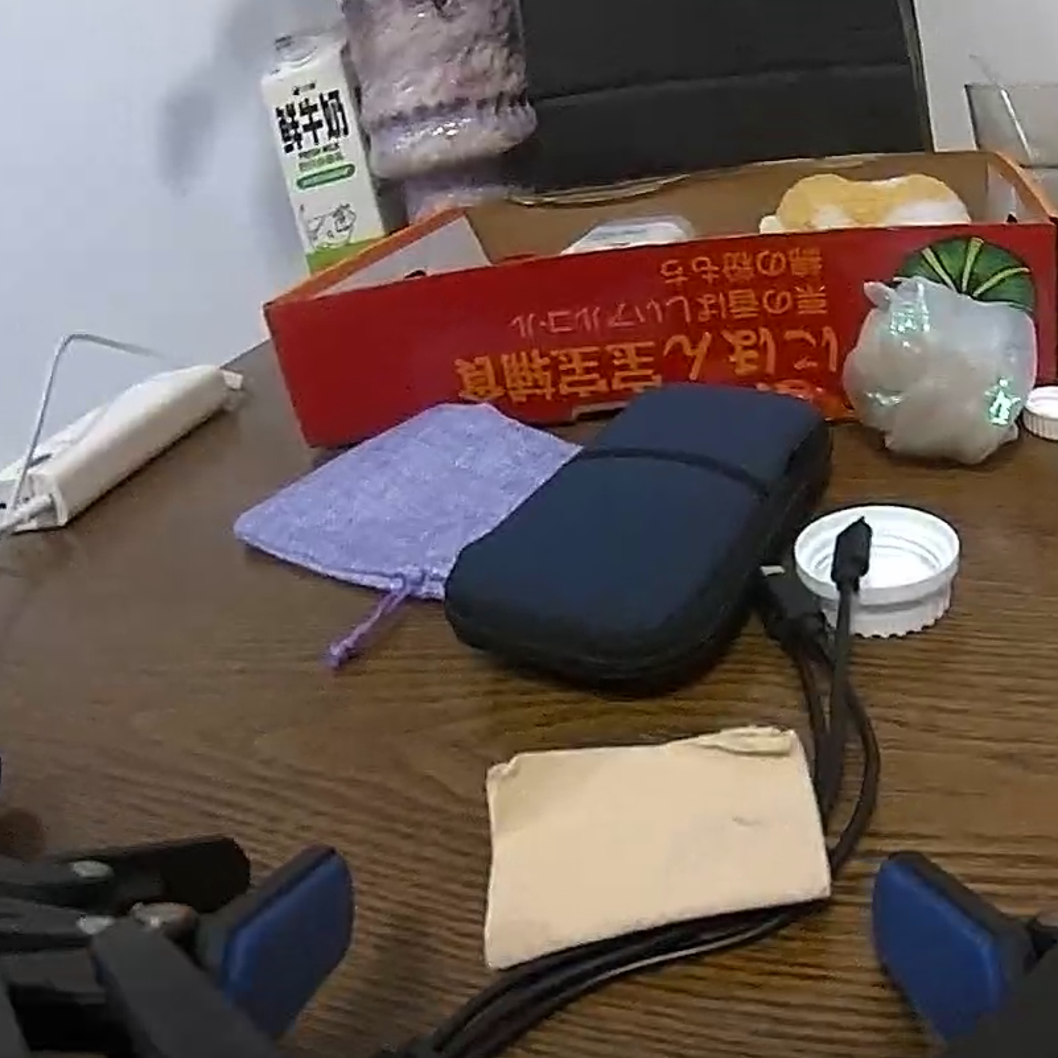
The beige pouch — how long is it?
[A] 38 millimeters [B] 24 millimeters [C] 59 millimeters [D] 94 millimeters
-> [C] 59 millimeters
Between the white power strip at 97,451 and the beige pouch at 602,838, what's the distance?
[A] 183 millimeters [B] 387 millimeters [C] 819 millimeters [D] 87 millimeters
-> [B] 387 millimeters
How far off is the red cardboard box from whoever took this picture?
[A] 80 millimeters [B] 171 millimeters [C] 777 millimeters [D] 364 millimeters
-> [D] 364 millimeters
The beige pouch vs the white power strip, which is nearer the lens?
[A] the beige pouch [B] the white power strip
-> [A] the beige pouch
